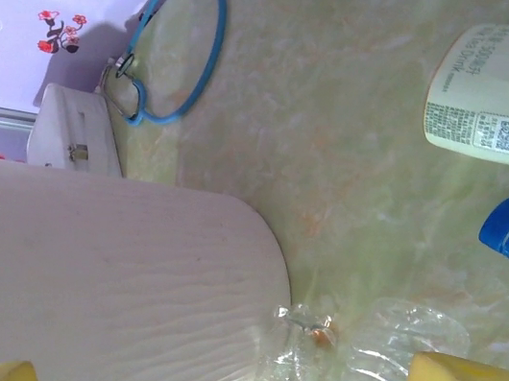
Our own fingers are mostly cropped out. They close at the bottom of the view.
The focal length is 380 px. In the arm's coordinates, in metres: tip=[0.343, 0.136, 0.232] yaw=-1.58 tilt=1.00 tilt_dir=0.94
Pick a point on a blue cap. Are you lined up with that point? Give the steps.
Blue cap: pixel (502, 228)
Going straight down, the gripper lands at: (502, 299)
Offset right in the picture ≈ 0.013 m
Offset up in the picture ≈ 0.041 m
Picture right, in the arm's axes = (cos(yaw), sin(yaw)) = (cos(-1.58), sin(-1.58)) = (-0.009, -1.000)
Picture up, in the arm's axes = (-sin(yaw), cos(yaw)) = (1.000, -0.009)
Move = offset right * picture right + offset up * picture up = 0.013 * (-0.009, -1.000) + 0.041 * (1.000, -0.009) = (0.041, -0.013) m
New position = tip + move = (0.343, 0.136) + (0.041, -0.013) = (0.384, 0.123) m
Length of the move = sqrt(0.041^2 + (-0.013)^2) = 0.043 m
Lined up (within 0.02 m)? 0.043 >= 0.02, so no
